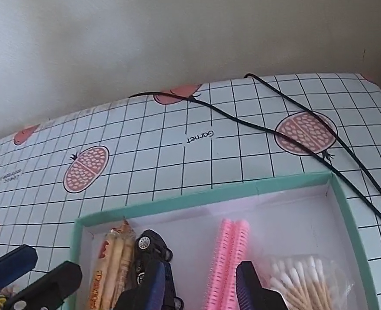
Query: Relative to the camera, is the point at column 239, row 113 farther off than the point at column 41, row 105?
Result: No.
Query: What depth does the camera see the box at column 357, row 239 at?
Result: About 0.152 m from the camera.
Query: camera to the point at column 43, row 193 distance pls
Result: 0.307 m, roughly.
